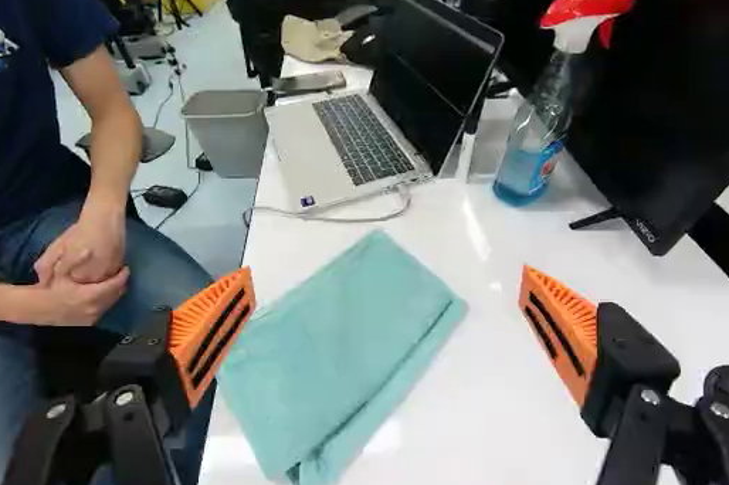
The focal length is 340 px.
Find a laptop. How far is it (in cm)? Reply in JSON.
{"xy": [358, 143], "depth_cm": 59.5}
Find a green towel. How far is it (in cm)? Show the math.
Pixel: (322, 363)
Endpoints: (254, 449), (410, 256)
Apparent span = √((410 - 254)² + (449 - 256)²) = 248 px
Real span ≈ 23.6 cm
Distance = focal length × real span / apparent span = 340 × 23.6 / 248 = 32.4 cm
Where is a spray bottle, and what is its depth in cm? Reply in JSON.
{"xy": [575, 14], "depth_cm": 34.9}
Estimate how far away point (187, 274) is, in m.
0.663
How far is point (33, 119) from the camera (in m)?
0.565
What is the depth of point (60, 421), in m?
0.096
